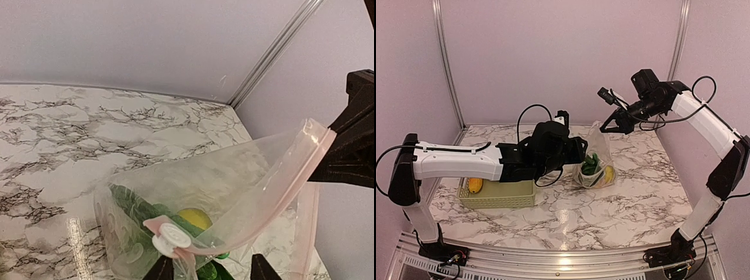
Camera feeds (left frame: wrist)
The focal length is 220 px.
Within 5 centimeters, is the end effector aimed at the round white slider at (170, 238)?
Yes
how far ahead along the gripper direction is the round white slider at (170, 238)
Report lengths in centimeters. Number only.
0.6
